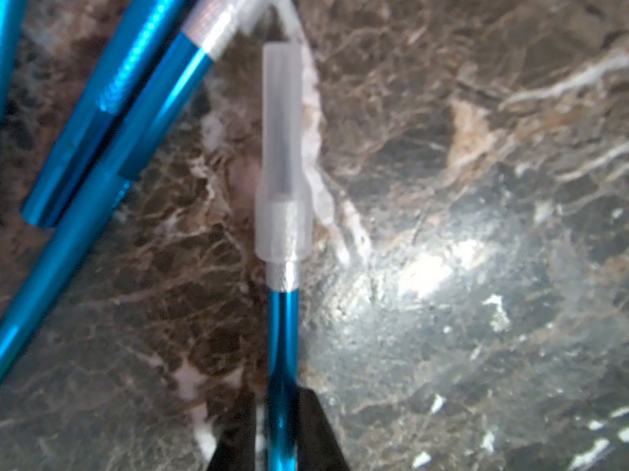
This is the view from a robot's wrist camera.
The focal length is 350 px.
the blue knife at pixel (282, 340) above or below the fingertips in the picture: above
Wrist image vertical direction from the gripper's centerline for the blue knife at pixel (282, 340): up
